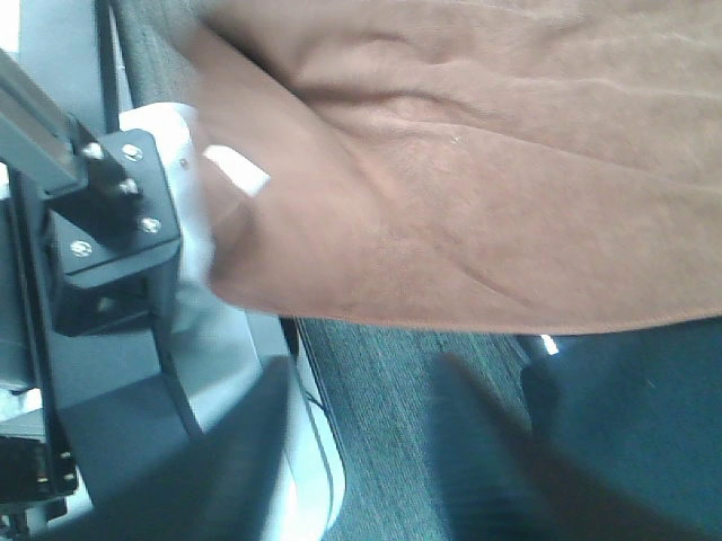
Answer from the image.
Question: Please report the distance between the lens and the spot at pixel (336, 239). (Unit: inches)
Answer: 12.2in

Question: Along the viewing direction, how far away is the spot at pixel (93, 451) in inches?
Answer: 10.8in

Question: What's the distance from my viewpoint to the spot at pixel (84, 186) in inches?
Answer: 9.1in

